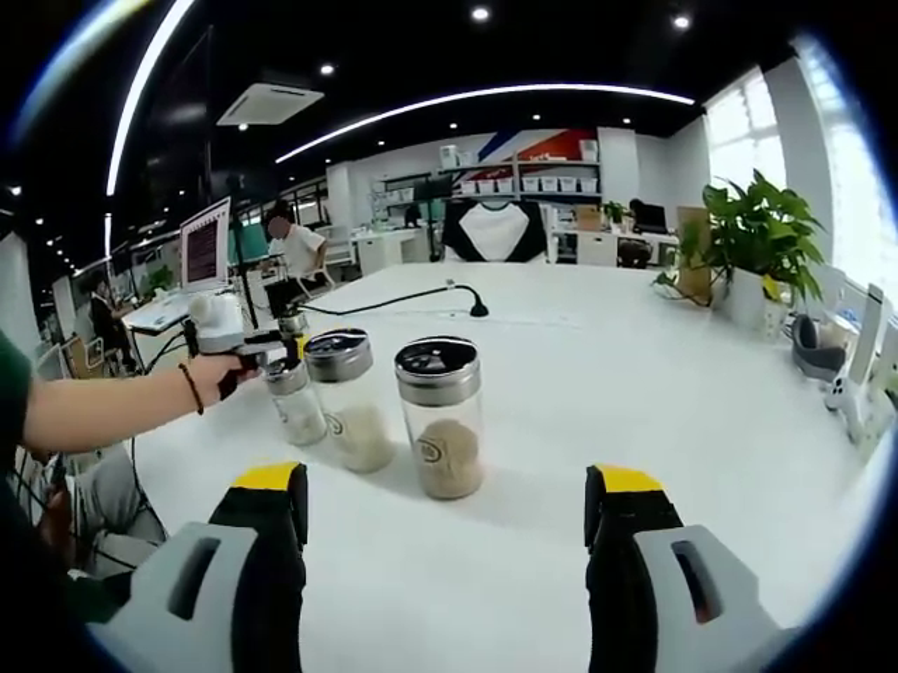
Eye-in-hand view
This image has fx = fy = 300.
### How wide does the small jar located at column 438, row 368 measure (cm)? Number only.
4.9

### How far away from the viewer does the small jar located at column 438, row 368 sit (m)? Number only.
0.168

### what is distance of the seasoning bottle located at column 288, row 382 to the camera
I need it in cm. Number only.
24.5

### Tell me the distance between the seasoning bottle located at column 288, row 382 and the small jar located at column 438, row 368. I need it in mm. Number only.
163

